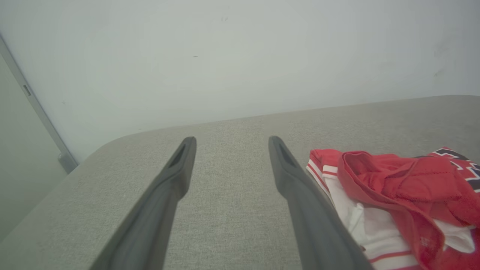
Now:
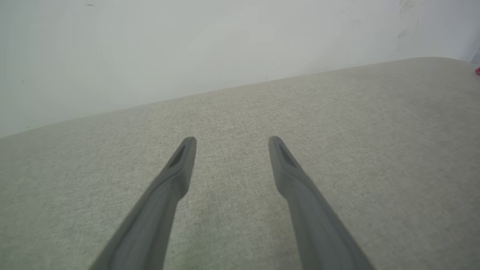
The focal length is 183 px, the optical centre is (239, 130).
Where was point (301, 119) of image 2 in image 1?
[327, 135]
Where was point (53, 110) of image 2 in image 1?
[159, 118]
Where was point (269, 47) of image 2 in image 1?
[312, 83]
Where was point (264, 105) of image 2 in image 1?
[304, 125]
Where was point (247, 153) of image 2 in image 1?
[292, 150]
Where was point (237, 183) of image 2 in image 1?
hidden
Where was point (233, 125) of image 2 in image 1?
[284, 136]
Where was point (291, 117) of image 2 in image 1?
[321, 134]
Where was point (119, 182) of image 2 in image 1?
[224, 157]
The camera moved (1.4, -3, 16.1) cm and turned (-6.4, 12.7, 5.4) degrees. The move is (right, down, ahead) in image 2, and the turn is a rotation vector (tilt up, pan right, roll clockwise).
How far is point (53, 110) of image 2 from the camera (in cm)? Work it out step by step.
In image 1: (159, 118)
Lens distortion: too large to triangulate
Estimated depth: about 43.0 cm
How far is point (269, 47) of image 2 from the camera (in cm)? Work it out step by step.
In image 1: (312, 83)
Lens distortion: small
Corrected for the turn = (312, 83) rotated by (6.4, -12.7, -5.4) degrees = (264, 59)
Shift in y = 59 - 47 = 12 px
Pixels from centre = 59 - 130 = -71 px
Depth = (focal length * move down - pixels from centre * move ahead) / shift = (183 * (-3) - (-71) * 16.1) / 12 = (-549 - (-1143.1)) / 12 = 594.1 / 12 = 49.5 cm
